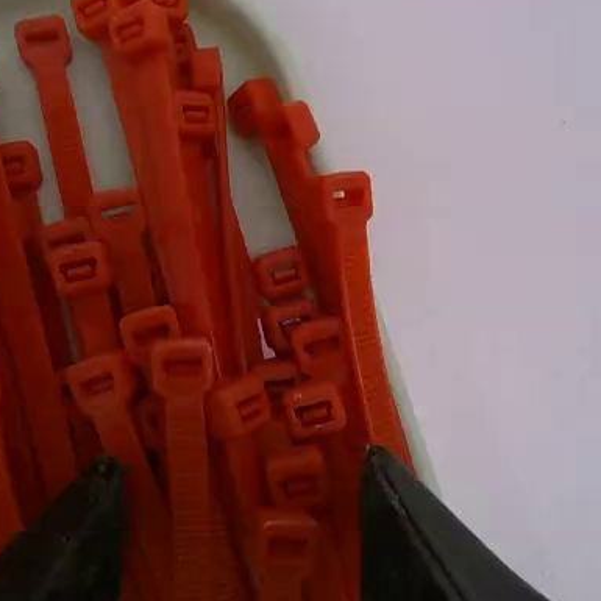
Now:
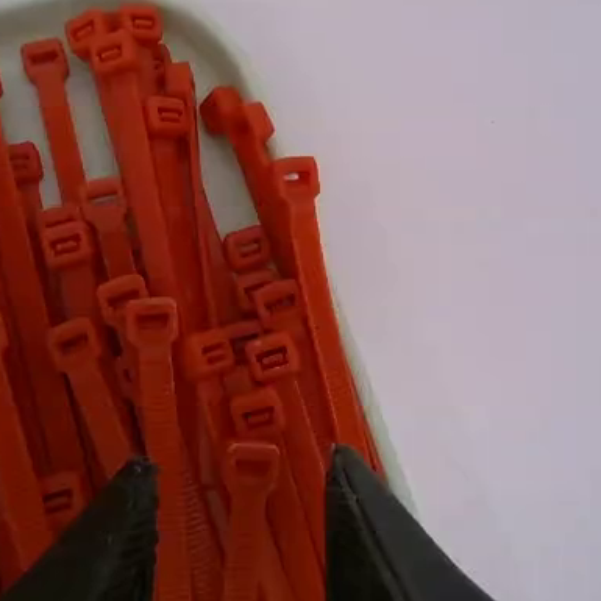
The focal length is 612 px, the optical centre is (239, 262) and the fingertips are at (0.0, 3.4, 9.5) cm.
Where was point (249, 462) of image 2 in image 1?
[284, 541]
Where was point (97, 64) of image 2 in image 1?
[116, 45]
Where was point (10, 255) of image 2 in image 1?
[5, 284]
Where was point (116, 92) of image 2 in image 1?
[134, 82]
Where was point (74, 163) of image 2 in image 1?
[79, 166]
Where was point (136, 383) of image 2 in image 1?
[162, 441]
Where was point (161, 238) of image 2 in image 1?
[190, 262]
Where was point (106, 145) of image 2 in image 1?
[120, 147]
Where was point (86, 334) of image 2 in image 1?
[110, 374]
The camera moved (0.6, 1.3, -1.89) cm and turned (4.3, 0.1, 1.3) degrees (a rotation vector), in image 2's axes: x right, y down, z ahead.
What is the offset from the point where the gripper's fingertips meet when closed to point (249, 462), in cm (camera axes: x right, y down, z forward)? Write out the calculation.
Same point in image 1: (284, 541)
Lens distortion: small
Corrected for the turn = (284, 541) rotated by (-4.3, -0.1, -1.3) degrees = (292, 597)
Parallax in y = 597 − 462 = 135 px
Pixels from centre = 597 − 262 = 335 px
Depth = (focal length × move down − pixels from centre × move ahead) / parallax = (612 × 1.3 − 335 × (-1.89)) / 135 = (795.6 − (-633.15)) / 135 = 1428.75 / 135 = 10.6 cm
Right of the camera = (x − centre x) × depth / focal length = (249 − 239) × 10.6 / 612 = 0.2 cm
Down from the camera = (y − centre y) × depth / focal length = (462 − 262) × 10.6 / 612 = 3.5 cm
Offset = (right, down, depth) − fingertips = (0.2, 3.5, 10.6) − (0.0, 3.4, 9.5) = (0.2, 0.1, 1.1) cm
If I closed now, would that point be between the fingertips? maybe
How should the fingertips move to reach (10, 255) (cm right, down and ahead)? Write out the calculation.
Same point in image 1: (5, 284)
Lens distortion: small
Corrected for the turn = (5, 284) rotated by (-4.3, -0.1, -1.3) degrees = (3, 336)
Parallax in y = 336 − 255 = 81 px
Pixels from centre = 336 − 262 = 74 px
Depth = (focal length × move down − pixels from centre × move ahead) / parallax = (612 × 1.3 − 74 × (-1.89)) / 81 = (795.6 − (-139.86)) / 81 = 935.46 / 81 = 11.5 cm
Right of the camera = (x − centre x) × depth / focal length = (10 − 239) × 11.5 / 612 = -4.3 cm
Down from the camera = (y − centre y) × depth / focal length = (255 − 262) × 11.5 / 612 = -0.1 cm
Offset = (right, down, depth) − fingertips = (-4.3, -0.1, 11.5) − (0.0, 3.4, 9.5) = (-4.3, -3.5, 2.0) cm
If I closed now, would that point be between the fingertips? no
